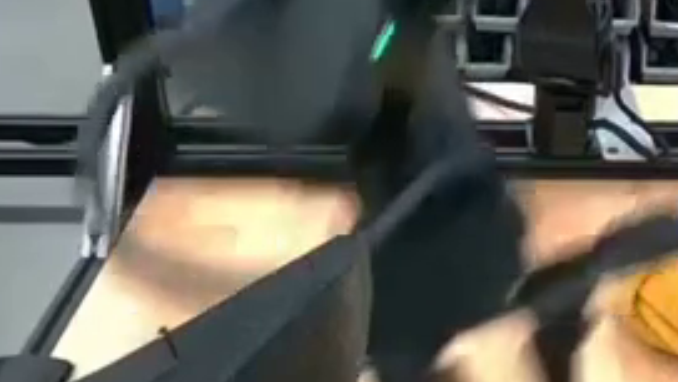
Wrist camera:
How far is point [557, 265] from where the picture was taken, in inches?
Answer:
Roughly 11.4 inches
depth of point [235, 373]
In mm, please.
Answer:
Roughly 73 millimetres
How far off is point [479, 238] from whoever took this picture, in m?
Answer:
Roughly 0.241 metres
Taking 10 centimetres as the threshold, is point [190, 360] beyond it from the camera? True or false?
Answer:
False
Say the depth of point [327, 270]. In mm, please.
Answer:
Roughly 95 millimetres
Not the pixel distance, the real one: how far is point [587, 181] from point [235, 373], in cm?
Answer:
Roughly 65.8 centimetres
